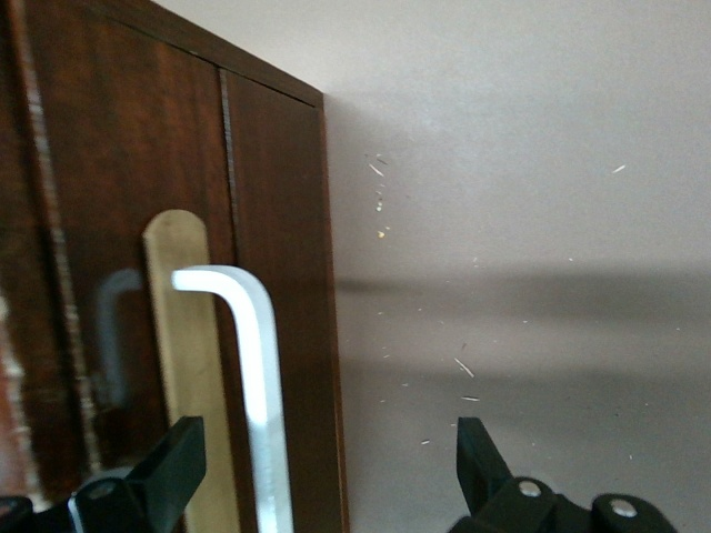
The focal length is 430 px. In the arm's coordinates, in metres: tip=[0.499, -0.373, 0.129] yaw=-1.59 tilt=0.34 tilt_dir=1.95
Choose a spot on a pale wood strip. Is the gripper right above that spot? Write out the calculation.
Pale wood strip: pixel (183, 333)
Spot straight below the gripper: (408, 319)
Error right in the picture ≈ -0.049 m
Error up in the picture ≈ 0.041 m, ignoring height (the point only appears below the landing spot because of the viewpoint)
Picture right, in the arm's axes = (cos(yaw), sin(yaw)) = (cos(-1.59), sin(-1.59)) = (-0.019, -1.000)
Picture up, in the arm's axes = (-sin(yaw), cos(yaw)) = (1.000, -0.019)
Move = error right × picture right + error up × picture up = -0.049 × (-0.019, -1.000) + 0.041 × (1.000, -0.019) = (0.042, 0.048) m
New position = tip + move = (0.499, -0.373) + (0.042, 0.048) = (0.541, -0.325) m
Distance to move = √(0.042² + 0.048²) = 0.064 m
Lined up (within 0.02 m)? 0.064 ≥ 0.02, so no
